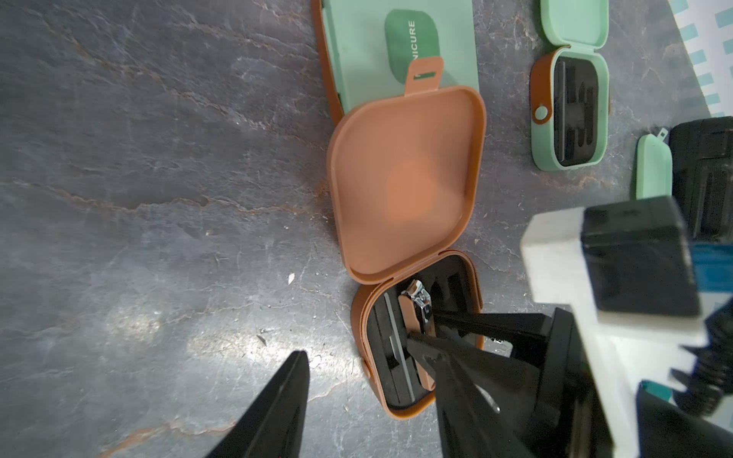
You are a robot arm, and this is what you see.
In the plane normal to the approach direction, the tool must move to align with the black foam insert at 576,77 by 21.5 centimetres to the right and 9.4 centimetres up.
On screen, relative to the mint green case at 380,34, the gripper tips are lower.
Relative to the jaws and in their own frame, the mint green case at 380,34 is 0.7 centimetres to the right, 11.2 centimetres up and 11.7 centimetres forward.
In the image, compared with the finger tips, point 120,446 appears lower.
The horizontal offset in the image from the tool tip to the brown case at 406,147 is 2.1 centimetres to the right.
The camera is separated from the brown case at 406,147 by 14.9 centimetres.
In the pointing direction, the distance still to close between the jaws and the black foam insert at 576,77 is 23.7 centimetres.
